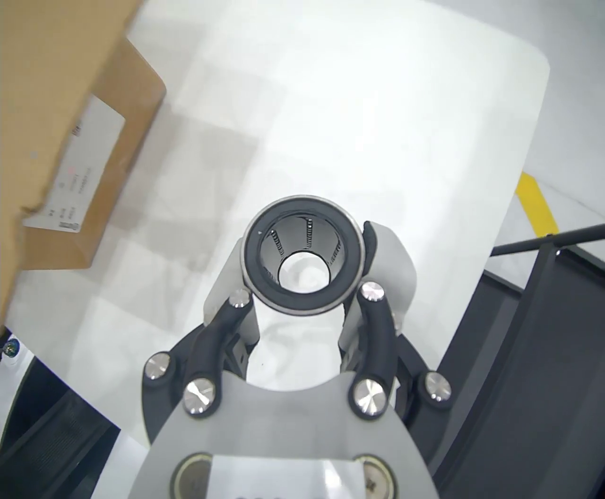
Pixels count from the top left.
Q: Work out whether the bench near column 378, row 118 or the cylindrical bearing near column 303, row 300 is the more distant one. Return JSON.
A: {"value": "bench"}
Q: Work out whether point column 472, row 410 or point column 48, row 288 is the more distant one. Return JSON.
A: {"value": "point column 472, row 410"}
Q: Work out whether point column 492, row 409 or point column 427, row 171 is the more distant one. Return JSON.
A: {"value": "point column 492, row 409"}
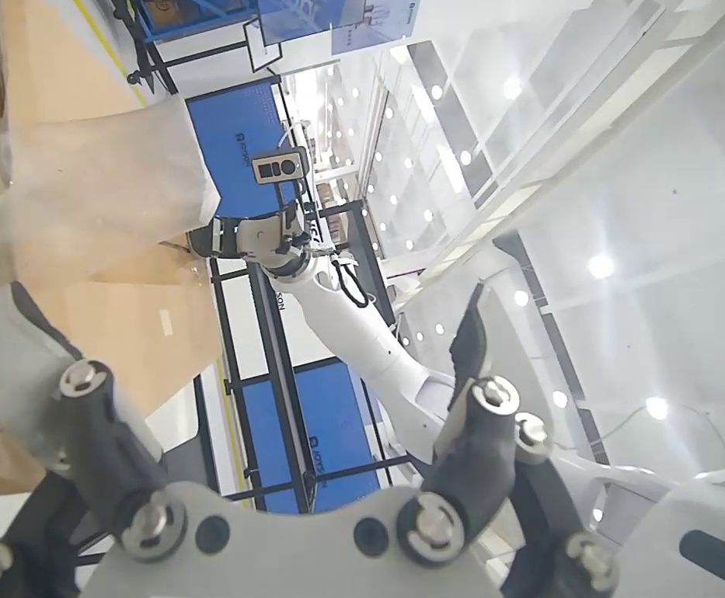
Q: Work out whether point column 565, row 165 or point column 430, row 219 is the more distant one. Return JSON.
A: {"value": "point column 430, row 219"}
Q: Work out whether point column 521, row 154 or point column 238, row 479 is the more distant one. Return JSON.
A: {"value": "point column 521, row 154"}
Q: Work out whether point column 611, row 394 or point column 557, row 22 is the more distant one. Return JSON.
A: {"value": "point column 611, row 394"}
